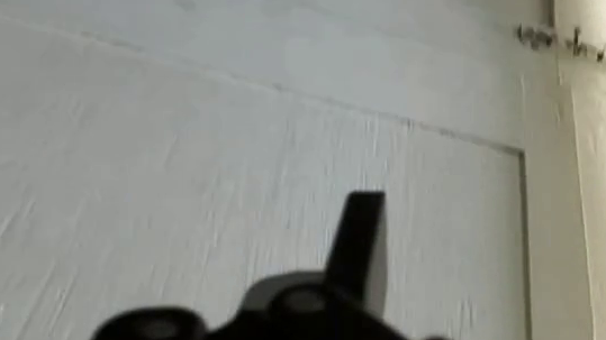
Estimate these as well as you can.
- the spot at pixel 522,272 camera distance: 55.9 cm
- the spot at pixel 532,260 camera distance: 56.5 cm
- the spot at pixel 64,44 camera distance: 63.7 cm
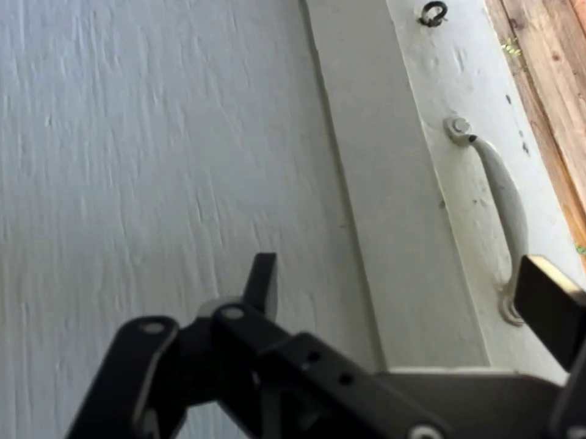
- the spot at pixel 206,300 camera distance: 21.2 cm
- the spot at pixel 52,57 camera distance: 24.2 cm
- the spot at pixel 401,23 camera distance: 26.7 cm
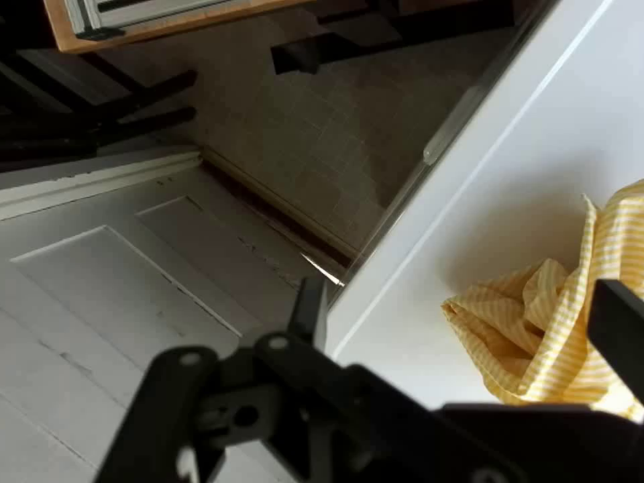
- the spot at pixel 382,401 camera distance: 8.8 cm
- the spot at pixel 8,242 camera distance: 93.8 cm
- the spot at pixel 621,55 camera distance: 30.1 cm
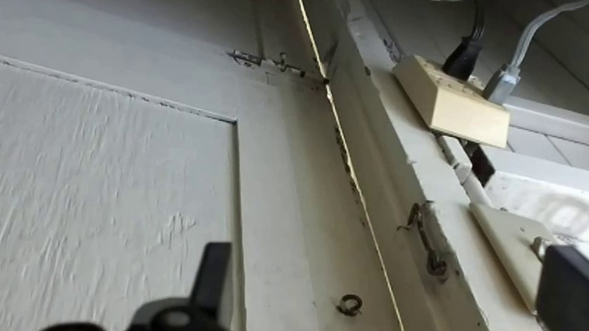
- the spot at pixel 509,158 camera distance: 50.5 cm
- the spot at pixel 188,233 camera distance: 42.2 cm
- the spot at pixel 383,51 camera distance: 63.3 cm
